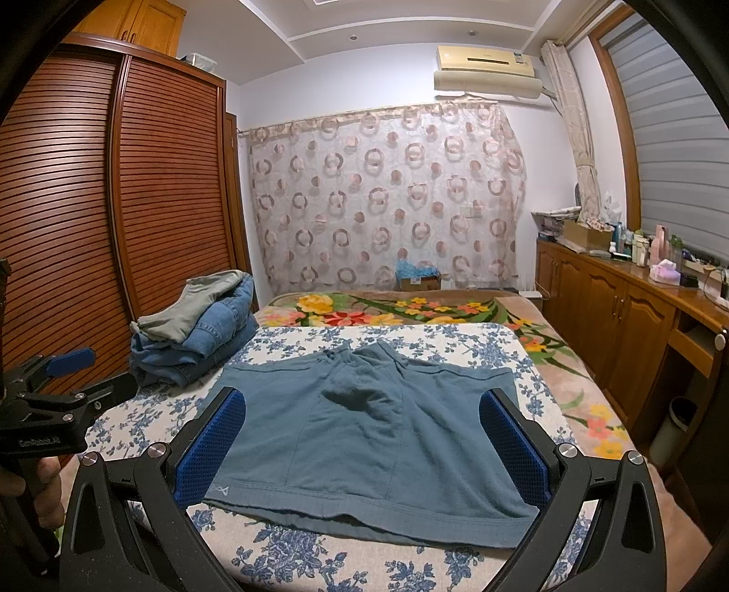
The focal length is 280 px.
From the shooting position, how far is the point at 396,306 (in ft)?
4.333

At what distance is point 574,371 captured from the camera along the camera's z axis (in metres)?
0.635

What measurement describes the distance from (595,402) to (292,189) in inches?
91.69

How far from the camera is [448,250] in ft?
6.676

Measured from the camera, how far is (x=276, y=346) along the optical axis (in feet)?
1.172

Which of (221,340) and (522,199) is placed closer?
(221,340)

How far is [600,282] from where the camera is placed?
44.05 inches

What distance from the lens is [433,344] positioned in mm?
330

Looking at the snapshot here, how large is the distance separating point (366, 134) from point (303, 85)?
2.503 feet

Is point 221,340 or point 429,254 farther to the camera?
point 429,254

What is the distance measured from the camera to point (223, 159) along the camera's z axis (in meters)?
1.262

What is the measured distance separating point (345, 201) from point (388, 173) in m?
0.396

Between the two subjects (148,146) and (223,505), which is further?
(148,146)

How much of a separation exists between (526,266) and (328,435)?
87.46 inches

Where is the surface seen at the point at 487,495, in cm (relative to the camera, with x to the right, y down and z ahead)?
(7.4, 10.8, 12.7)

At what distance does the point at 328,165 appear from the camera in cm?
199.8

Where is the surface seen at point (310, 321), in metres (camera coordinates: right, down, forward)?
(-0.216, 0.046, 1.180)
